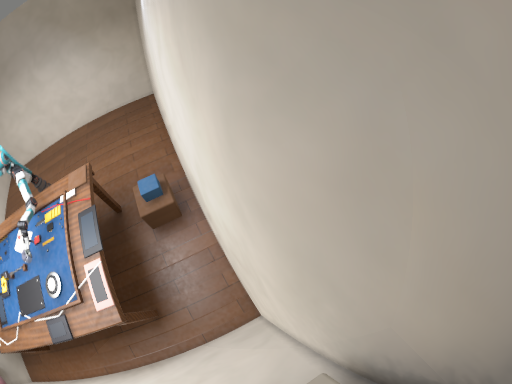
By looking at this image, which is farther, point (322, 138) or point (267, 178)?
point (267, 178)

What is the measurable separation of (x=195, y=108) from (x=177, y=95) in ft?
0.925

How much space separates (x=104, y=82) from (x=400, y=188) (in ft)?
11.919

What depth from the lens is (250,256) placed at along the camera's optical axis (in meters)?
0.657

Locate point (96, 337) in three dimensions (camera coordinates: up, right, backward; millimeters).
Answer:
(-1459, -1599, -1161)

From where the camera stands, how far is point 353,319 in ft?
0.685

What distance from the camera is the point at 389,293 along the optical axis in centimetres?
13.7

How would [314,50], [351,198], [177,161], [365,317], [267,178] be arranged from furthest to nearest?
[177,161], [267,178], [365,317], [351,198], [314,50]

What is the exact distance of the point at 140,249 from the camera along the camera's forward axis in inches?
67.27

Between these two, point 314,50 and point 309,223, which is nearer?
point 314,50

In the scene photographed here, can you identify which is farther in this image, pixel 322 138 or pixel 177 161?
pixel 177 161

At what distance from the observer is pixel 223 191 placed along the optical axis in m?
0.591

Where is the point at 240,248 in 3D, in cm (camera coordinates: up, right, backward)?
(-22.6, -6.2, -77.7)

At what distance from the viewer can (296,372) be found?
0.395 meters

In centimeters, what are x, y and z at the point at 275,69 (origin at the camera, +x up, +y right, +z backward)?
(11.2, 1.8, -15.9)

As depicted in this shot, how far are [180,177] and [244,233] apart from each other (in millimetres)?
1801

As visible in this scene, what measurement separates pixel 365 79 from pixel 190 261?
191.4 centimetres

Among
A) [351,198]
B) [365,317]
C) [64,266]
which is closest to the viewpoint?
[351,198]

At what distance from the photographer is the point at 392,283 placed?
0.132 metres

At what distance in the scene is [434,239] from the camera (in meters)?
0.087

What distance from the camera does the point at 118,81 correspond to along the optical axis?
7.589 feet

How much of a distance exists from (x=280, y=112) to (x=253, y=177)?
152 mm

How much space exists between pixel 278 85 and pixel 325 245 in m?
0.175
